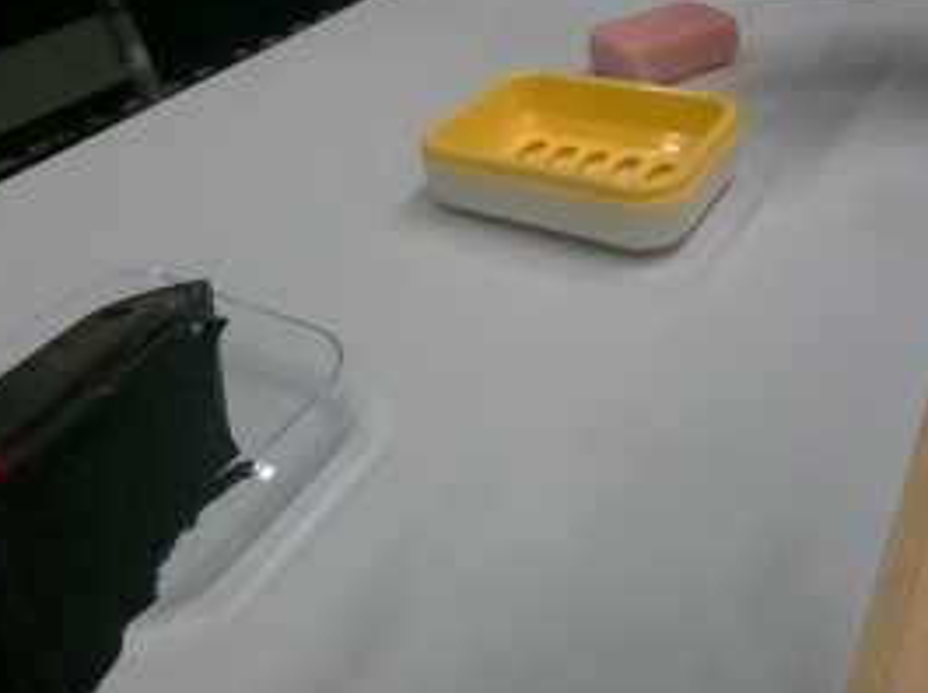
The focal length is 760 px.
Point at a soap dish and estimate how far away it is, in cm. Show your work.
Location: (625, 141)
Edge pixels: (426, 135), (724, 178)
Size in the image = sqrt((724 - 426)^2 + (178 - 135)^2) = 301 px
Physical size ≈ 13.5 cm
Depth = focal length * physical size / size in the image = 760 * 13.5 / 301 = 34.1 cm
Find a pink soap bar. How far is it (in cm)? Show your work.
Location: (667, 43)
Edge pixels: (593, 66), (734, 22)
Size in the image = sqrt((734 - 593)^2 + (66 - 22)^2) = 148 px
Physical size ≈ 8.5 cm
Depth = focal length * physical size / size in the image = 760 * 8.5 / 148 = 43.6 cm
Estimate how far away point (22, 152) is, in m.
1.888
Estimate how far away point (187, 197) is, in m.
0.408
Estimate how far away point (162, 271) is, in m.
0.354
